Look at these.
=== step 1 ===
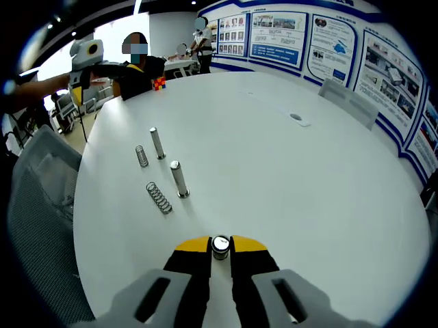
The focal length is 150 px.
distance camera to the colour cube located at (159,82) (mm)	531
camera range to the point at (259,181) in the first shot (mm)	211
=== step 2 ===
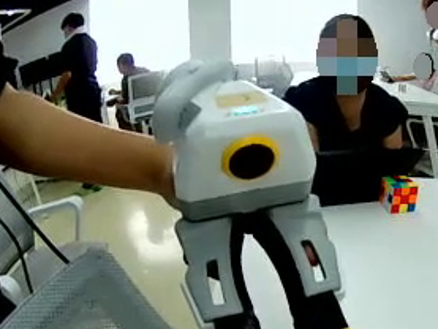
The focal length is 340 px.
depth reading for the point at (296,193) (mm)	186
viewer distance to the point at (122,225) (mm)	2394
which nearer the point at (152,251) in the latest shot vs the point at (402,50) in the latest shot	point at (152,251) in the latest shot
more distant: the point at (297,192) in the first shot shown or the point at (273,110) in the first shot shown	point at (273,110) in the first shot shown
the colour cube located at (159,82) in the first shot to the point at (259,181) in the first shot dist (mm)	624
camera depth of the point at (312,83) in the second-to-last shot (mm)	1501
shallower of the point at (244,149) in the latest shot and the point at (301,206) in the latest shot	point at (244,149) in the latest shot
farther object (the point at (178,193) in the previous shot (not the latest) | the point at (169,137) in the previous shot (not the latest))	point at (169,137) in the previous shot (not the latest)
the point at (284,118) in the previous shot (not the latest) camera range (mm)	364
